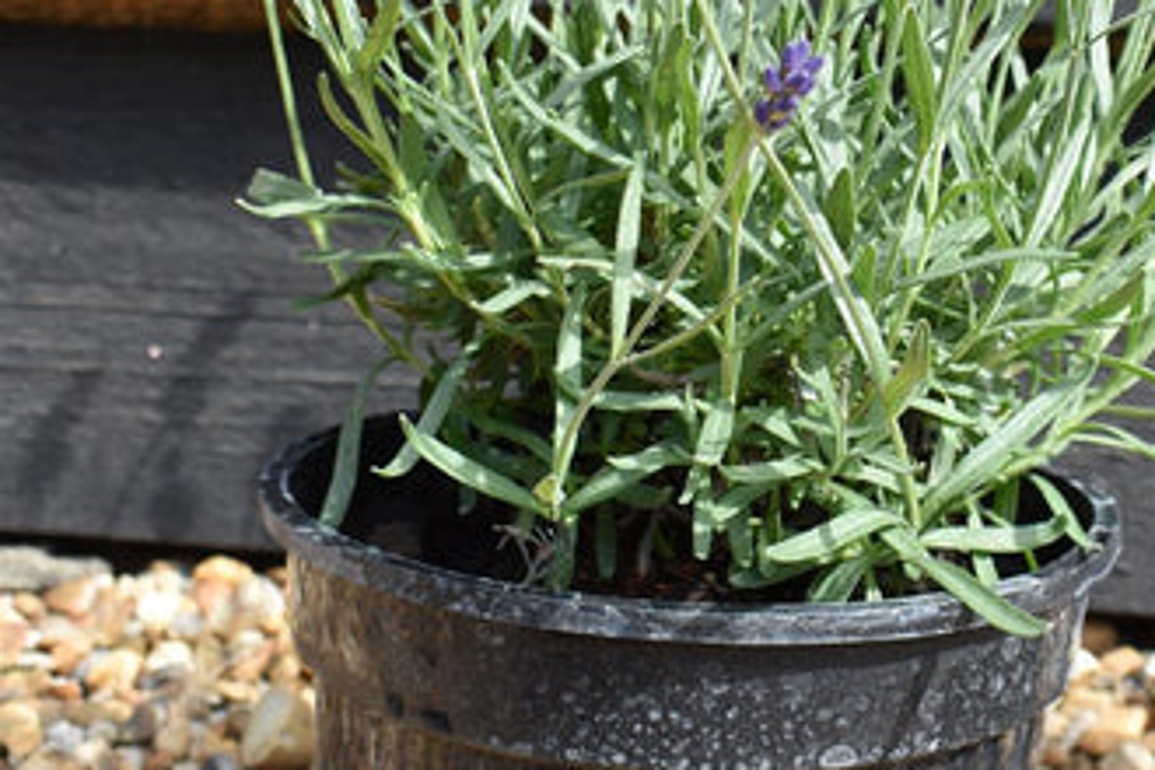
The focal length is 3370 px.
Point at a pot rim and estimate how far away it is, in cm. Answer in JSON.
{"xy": [673, 617], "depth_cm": 63.8}
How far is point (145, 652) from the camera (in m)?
0.927
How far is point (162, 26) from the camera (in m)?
0.947
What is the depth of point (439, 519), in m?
0.729
